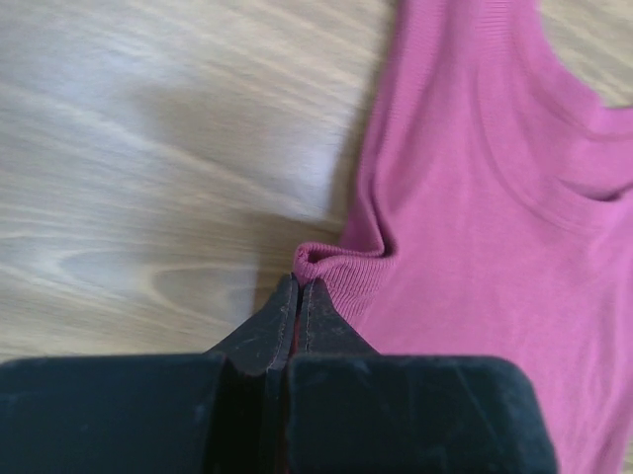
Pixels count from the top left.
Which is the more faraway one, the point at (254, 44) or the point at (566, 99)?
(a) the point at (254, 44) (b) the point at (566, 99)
b
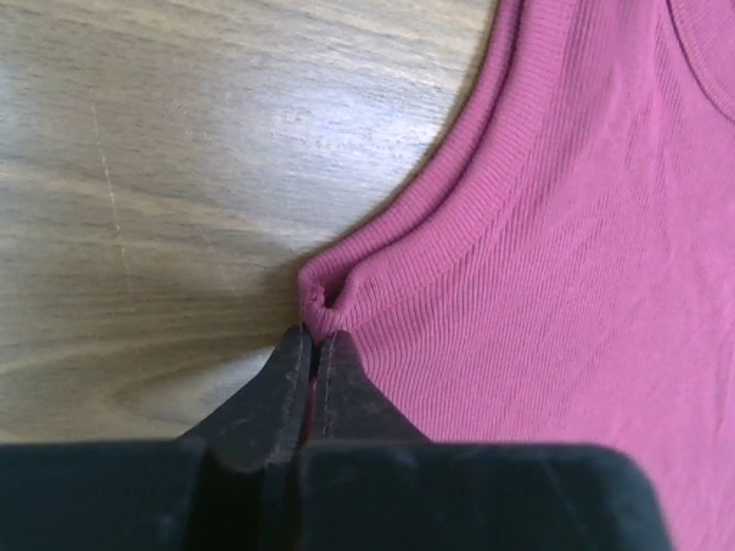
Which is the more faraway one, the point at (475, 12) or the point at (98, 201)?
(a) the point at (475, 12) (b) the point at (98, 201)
a
